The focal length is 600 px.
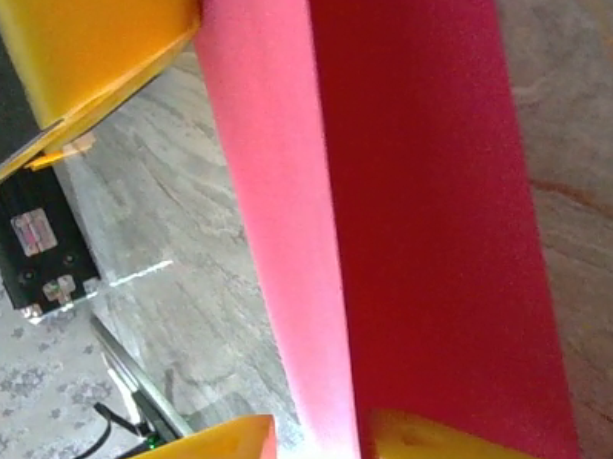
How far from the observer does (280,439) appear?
0.747 ft

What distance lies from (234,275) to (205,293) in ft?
0.149

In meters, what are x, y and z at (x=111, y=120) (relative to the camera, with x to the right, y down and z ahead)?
(-0.084, -0.047, 0.257)

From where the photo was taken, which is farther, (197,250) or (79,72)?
(197,250)

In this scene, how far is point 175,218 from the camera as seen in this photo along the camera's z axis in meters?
0.230

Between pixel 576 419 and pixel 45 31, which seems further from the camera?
pixel 45 31

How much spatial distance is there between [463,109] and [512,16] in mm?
14

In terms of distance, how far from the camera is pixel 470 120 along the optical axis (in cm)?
8.0

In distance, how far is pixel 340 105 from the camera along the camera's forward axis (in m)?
0.097

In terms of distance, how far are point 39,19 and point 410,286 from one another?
0.279 feet

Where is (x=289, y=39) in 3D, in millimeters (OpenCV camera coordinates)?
(-3, -33, 104)

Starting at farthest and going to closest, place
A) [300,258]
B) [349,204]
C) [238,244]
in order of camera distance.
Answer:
[238,244] → [300,258] → [349,204]

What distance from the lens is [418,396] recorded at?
10.4cm

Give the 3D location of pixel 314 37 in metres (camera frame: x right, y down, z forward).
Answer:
(0.001, -0.031, 0.096)

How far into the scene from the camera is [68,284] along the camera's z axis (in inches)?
18.71

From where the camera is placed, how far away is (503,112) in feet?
0.250

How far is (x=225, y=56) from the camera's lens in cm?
13.2

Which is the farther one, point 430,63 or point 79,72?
point 79,72

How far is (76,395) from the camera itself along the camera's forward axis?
759 millimetres

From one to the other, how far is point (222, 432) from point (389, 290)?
1.43 inches

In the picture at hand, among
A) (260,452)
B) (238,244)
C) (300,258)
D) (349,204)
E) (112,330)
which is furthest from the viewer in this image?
(112,330)

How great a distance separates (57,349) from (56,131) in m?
0.685

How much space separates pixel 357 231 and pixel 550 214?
1.40 inches
